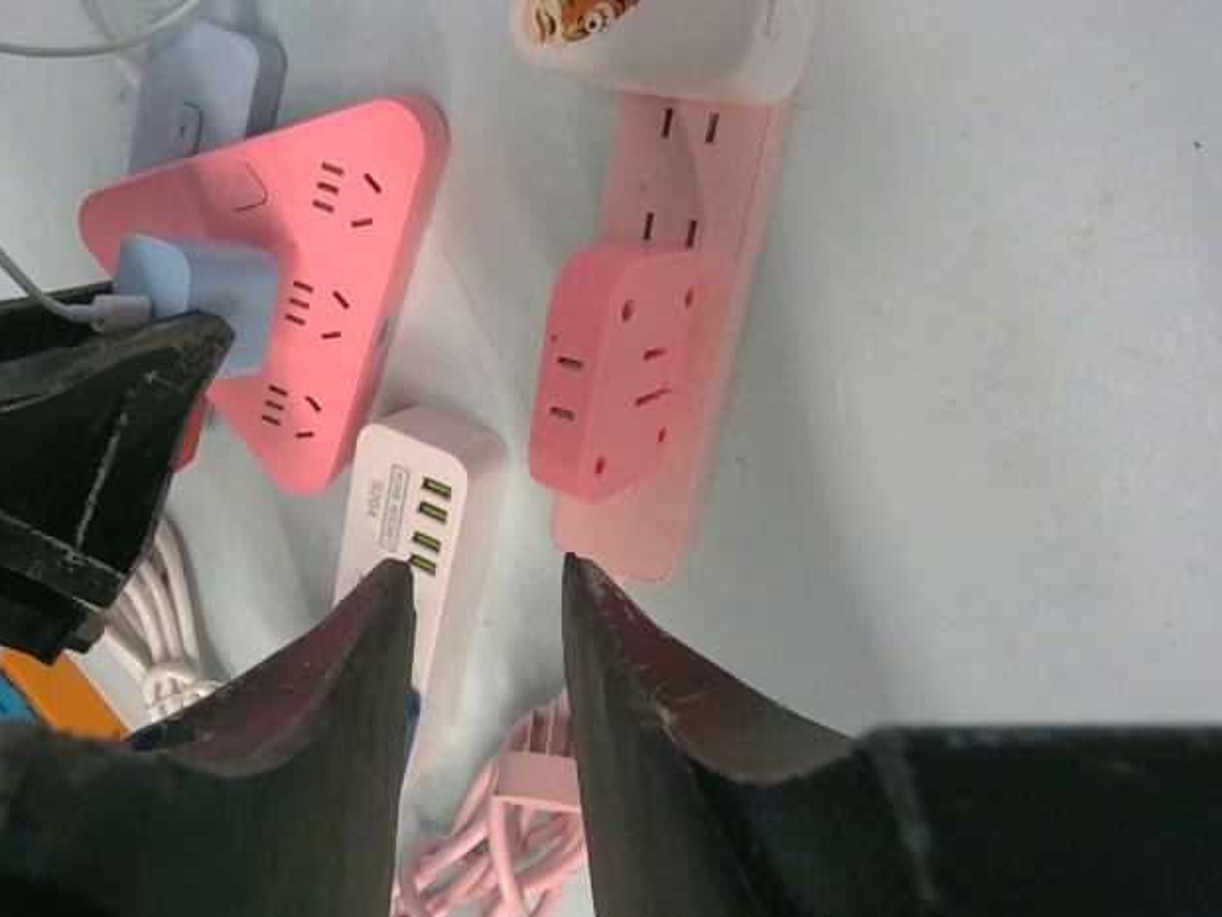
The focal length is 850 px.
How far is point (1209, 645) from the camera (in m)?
0.226
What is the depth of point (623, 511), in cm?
27.1
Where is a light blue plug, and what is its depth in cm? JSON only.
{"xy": [196, 275], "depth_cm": 24.1}
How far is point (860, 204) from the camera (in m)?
0.240
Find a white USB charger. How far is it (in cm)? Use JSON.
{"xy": [428, 482], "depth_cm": 30.3}
